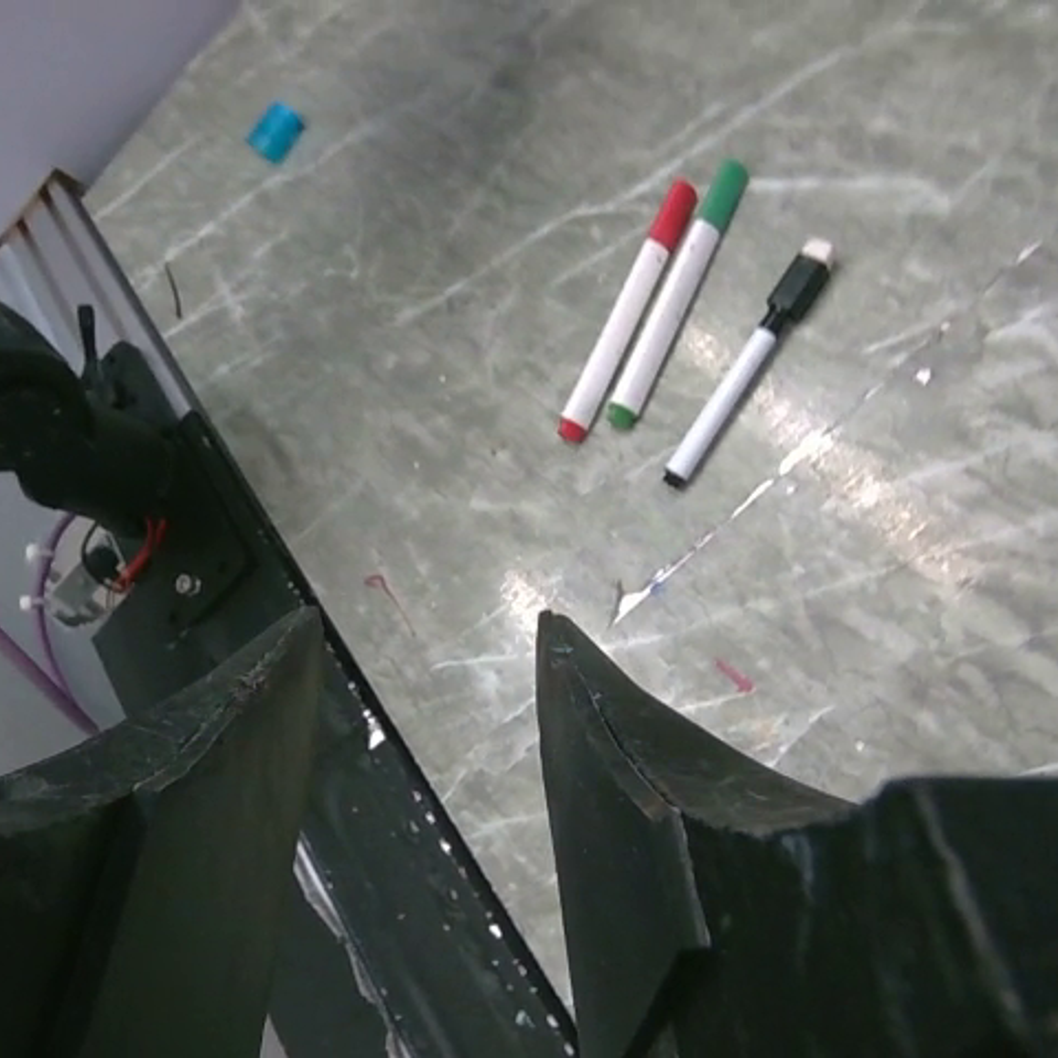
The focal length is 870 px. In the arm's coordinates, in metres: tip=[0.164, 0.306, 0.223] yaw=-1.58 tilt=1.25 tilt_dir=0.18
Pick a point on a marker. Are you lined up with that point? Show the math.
Marker: pixel (666, 230)
Spot straight below the gripper: (726, 730)
Gap right in the image ~ 0.000 m
Gap up in the image ~ 0.211 m
Image right, in the arm's axes = (cos(yaw), sin(yaw)) = (cos(-1.58), sin(-1.58)) = (-0.009, -1.000)
Image up, in the arm's axes = (-sin(yaw), cos(yaw)) = (1.000, -0.009)
Move = gap right * image right + gap up * image up = 0.000 * (-0.009, -1.000) + 0.211 * (1.000, -0.009) = (0.211, -0.002) m
Target = tip + move = (0.164, 0.306) + (0.211, -0.002) = (0.375, 0.304) m
Length of the move = sqrt(0.211**2 + (-0.002)**2) = 0.211 m
Lined up (within 0.02 m)? 0.211 >= 0.02, so no
